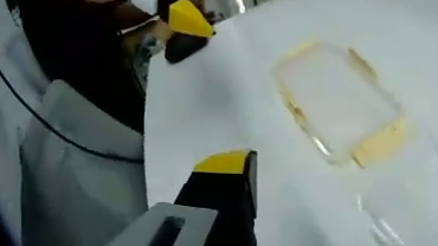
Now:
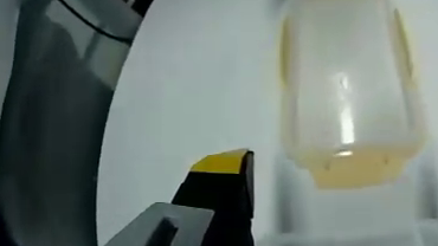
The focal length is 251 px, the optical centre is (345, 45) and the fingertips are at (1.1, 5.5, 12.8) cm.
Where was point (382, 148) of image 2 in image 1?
[388, 125]
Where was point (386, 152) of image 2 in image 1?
[392, 124]
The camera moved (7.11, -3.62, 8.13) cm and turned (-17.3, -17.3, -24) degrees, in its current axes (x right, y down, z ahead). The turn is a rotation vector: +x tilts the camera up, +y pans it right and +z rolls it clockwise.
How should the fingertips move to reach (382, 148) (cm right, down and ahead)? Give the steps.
In image 1: (388, 125)
Lens distortion: small
With the camera's turn undone = (388, 125) rotated by (17.3, 17.3, 24) degrees = (443, 78)
Shift in y = 78 - 148 = -70 px
Pixels from centre = 78 - 45 = 33 px
Depth = (focal length × move down - pixels from centre × move ahead) / shift = (251 × (-3.62) - 33 × 8.13) / (-70) = (-908.62 - 268.29) / (-70) = -1176.91 / (-70) = 16.8 cm
Right of the camera ≈ 2.7 cm
Down from the camera ≈ 7.4 cm
Offset = (right, down, depth) - fingertips = (2.7, 7.4, 16.8) - (1.1, 5.5, 12.8) = (1.6, 1.9, 4.0) cm
Between the fingers? no
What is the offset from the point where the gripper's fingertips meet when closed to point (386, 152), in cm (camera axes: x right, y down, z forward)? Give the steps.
In image 1: (392, 124)
Lens distortion: small
With the camera's turn undone = (392, 124) rotated by (17.3, 17.3, 24) degrees = (447, 79)
Shift in y = 79 - 152 = -73 px
Pixels from centre = 79 - 45 = 34 px
Depth = (focal length × move down - pixels from centre × move ahead) / shift = (251 × (-3.62) - 34 × 8.13) / (-73) = (-908.62 - 276.42) / (-73) = -1185.04 / (-73) = 16.2 cm
Right of the camera ≈ 2.8 cm
Down from the camera ≈ 7.5 cm
Offset = (right, down, depth) - fingertips = (2.8, 7.5, 16.2) - (1.1, 5.5, 12.8) = (1.7, 2.0, 3.4) cm
Between the fingers? no
